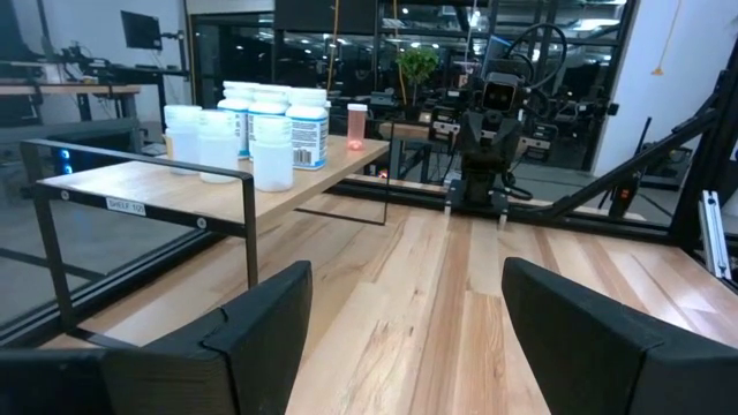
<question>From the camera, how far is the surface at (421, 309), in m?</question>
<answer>Looks like 0.425 m.</answer>
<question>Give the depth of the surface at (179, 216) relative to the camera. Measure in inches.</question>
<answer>Its depth is about 10.5 in.</answer>
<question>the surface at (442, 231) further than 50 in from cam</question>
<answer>No</answer>
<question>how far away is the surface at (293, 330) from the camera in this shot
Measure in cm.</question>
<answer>About 8.7 cm.</answer>
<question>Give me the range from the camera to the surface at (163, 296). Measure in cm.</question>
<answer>That's 41.0 cm.</answer>
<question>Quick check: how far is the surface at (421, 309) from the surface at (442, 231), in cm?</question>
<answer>Somewhere around 25.4 cm.</answer>
